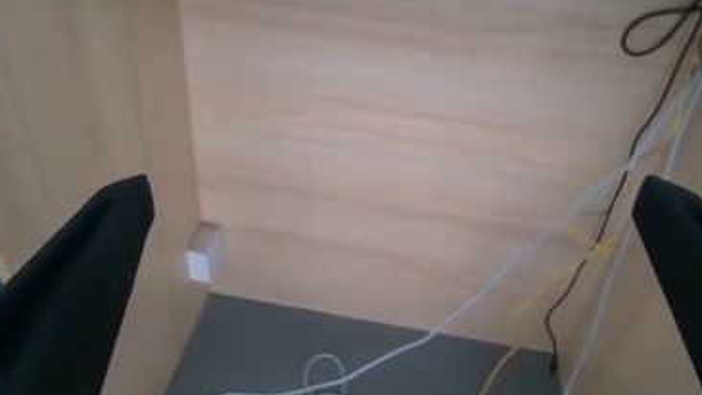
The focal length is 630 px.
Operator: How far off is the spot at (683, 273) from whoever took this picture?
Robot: 11.2 centimeters
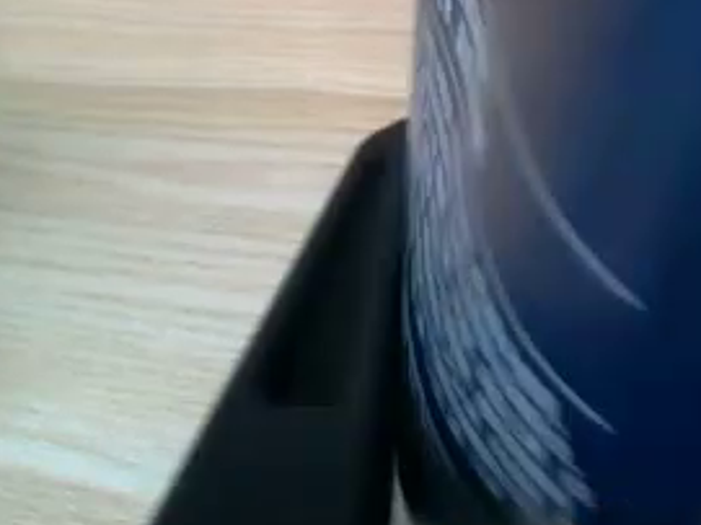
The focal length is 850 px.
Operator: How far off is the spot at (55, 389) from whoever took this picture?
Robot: 23.7 centimeters
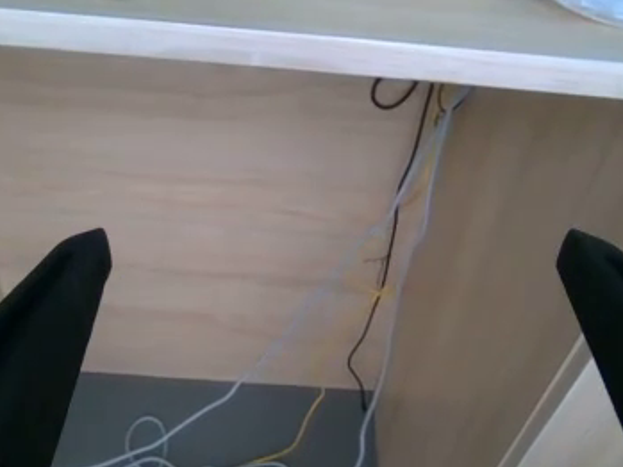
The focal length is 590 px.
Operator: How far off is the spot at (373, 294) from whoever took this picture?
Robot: 106.6 centimeters
